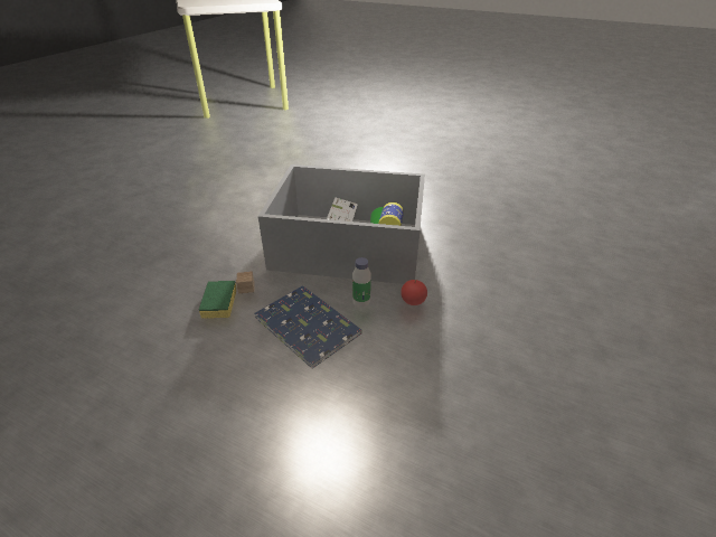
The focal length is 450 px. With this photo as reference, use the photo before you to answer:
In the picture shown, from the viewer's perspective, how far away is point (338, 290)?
1.148 metres

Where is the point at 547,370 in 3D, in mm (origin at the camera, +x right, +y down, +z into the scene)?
(401, 216, 945)

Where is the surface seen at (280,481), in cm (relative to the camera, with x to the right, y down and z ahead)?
(-13.2, 36.1, 75.8)

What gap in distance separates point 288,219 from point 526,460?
725 mm

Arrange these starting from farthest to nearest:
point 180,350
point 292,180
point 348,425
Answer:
1. point 292,180
2. point 180,350
3. point 348,425

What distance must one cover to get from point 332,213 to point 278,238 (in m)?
0.206

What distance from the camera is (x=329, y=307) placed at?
107.8cm

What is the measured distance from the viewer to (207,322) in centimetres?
105.5

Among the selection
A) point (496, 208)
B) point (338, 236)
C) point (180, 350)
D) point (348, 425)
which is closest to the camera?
point (348, 425)

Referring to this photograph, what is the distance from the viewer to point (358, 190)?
1.345m

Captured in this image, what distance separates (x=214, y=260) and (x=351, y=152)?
81.8 centimetres

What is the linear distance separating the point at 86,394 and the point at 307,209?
0.779 metres

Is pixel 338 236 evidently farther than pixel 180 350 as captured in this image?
Yes

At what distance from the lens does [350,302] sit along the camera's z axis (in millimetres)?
1111

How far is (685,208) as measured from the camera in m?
1.474

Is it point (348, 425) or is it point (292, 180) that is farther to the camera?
point (292, 180)

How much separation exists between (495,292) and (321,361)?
48.5cm

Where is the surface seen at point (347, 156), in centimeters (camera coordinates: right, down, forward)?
(-4.3, -45.1, 179.4)

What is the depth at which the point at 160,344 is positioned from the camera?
1.002m

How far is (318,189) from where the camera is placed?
1364mm

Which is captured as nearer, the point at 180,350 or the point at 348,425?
the point at 348,425

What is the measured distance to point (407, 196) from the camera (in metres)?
1.331

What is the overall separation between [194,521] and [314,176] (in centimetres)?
93.4
